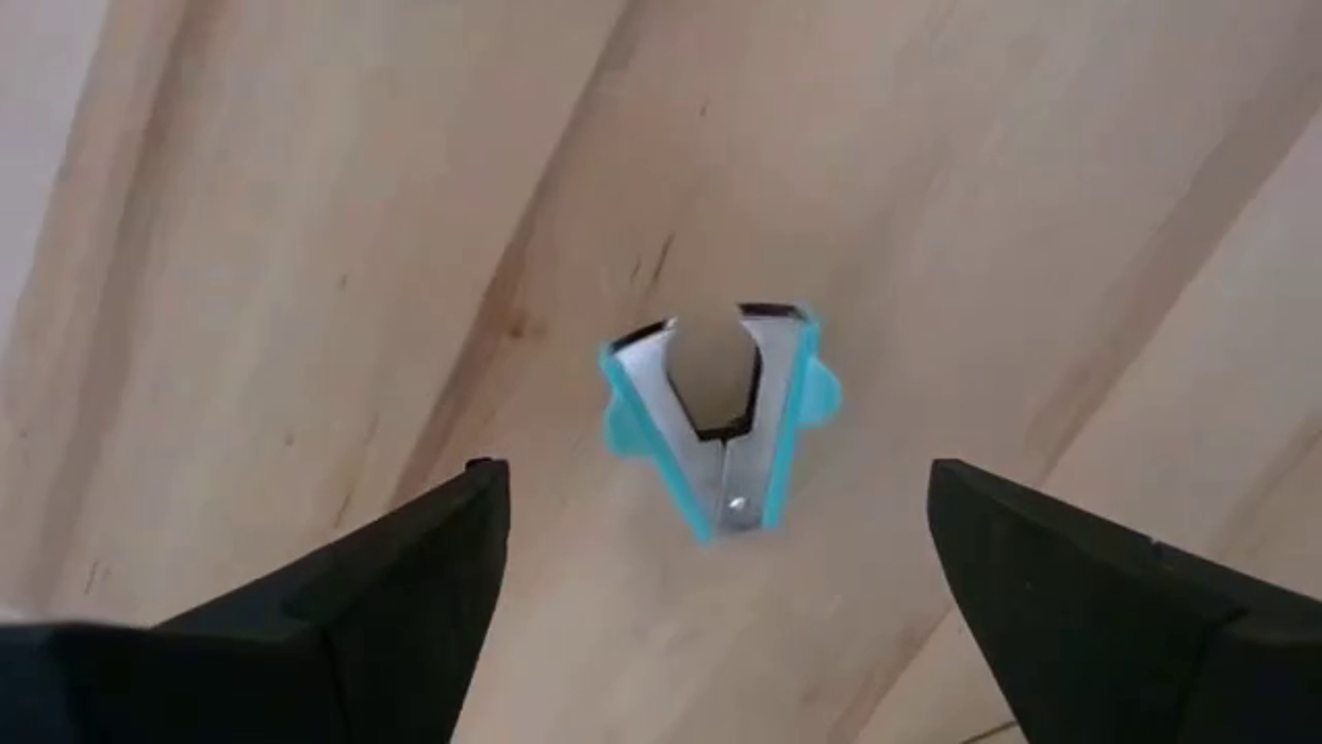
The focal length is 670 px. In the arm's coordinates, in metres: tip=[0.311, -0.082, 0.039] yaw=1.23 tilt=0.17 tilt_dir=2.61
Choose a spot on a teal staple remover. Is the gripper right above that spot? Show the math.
Teal staple remover: at (724, 466)
Spot straight below the gripper: (708, 434)
Offset right in the picture ≈ 0.004 m
Offset up in the picture ≈ -0.008 m
Picture right, in the arm's axes = (cos(yaw), sin(yaw)) = (cos(1.23), sin(1.23)) = (0.334, 0.942)
Picture up, in the arm's axes = (-sin(yaw), cos(yaw)) = (-0.942, 0.334)
Move = offset right × picture right + offset up × picture up = 0.004 × (0.334, 0.942) + (-0.008) × (-0.942, 0.334) = (0.009, 0.001) m
Target = tip + move = (0.311, -0.082) + (0.009, 0.001) = (0.320, -0.081) m
Distance to move = √(0.009² + 0.001²) = 0.009 m
Lined up (within 0.02 m)? 0.009 < 0.02, so yes
